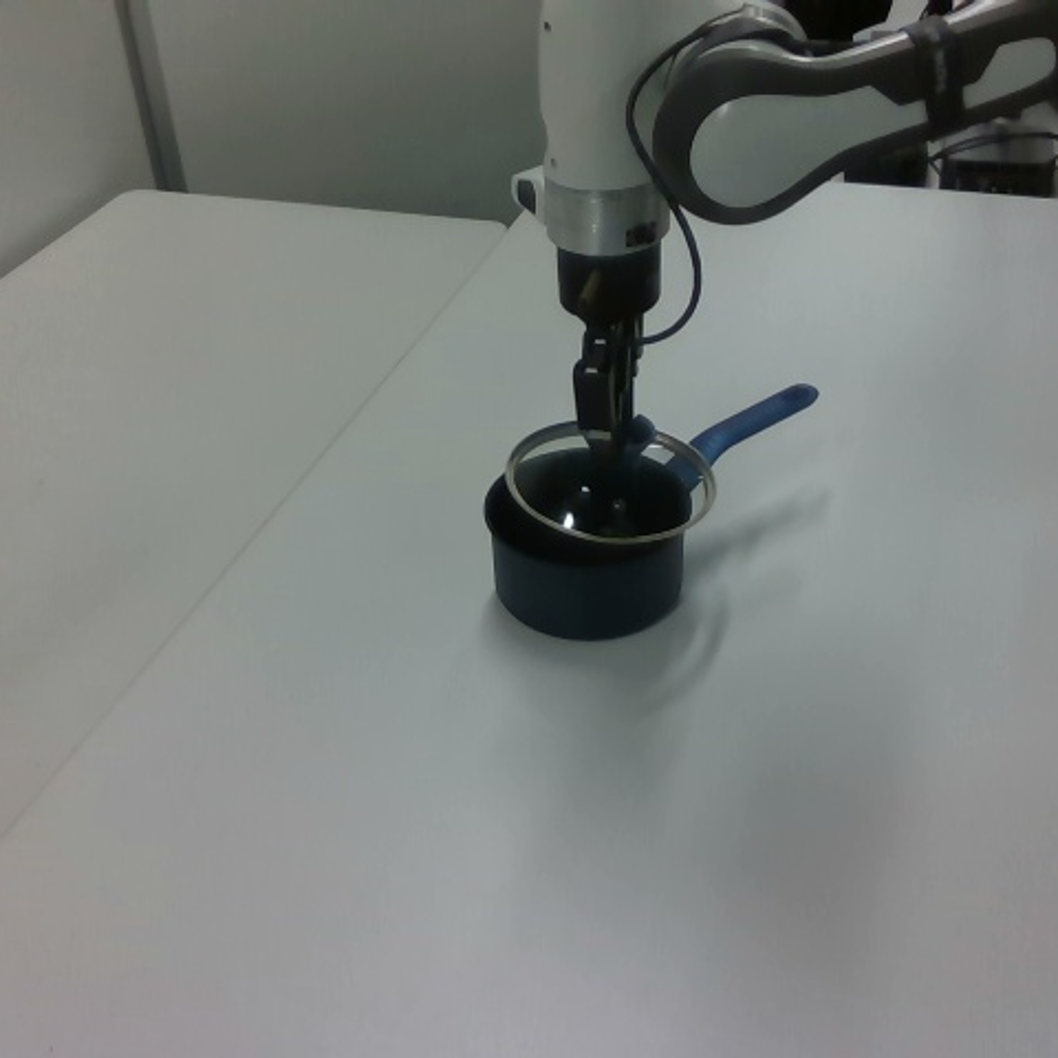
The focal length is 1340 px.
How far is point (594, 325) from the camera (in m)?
0.959
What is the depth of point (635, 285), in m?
0.942
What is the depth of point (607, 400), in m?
0.961
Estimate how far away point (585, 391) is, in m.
0.962
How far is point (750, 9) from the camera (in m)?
0.848
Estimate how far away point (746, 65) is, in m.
0.766
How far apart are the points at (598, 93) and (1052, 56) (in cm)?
26.5
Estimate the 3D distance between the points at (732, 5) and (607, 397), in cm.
27.0
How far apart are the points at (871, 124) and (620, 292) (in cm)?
22.2
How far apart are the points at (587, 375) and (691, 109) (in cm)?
22.4
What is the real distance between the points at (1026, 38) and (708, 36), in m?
0.184
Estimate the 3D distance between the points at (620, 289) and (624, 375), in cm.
7.3
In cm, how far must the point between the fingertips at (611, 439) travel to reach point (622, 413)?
2.9
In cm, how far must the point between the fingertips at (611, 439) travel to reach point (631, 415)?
3.1
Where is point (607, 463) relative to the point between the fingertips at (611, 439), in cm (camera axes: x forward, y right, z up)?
-2.7, -0.6, -2.0
